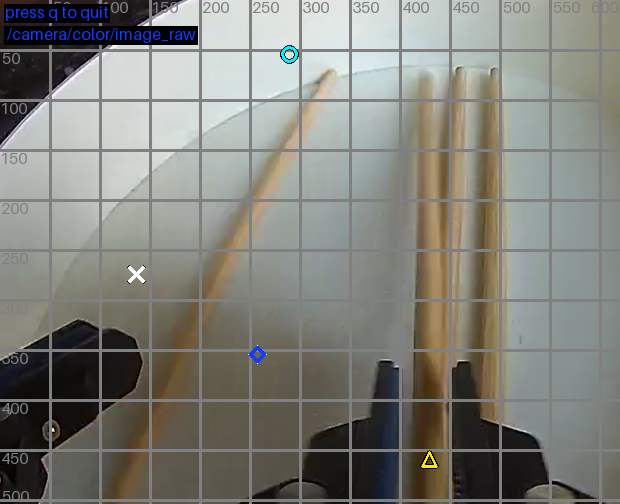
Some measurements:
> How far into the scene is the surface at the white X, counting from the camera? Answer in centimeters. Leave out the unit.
22.2
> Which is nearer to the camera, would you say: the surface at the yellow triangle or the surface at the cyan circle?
surface at the yellow triangle
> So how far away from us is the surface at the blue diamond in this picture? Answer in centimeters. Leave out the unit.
18.3
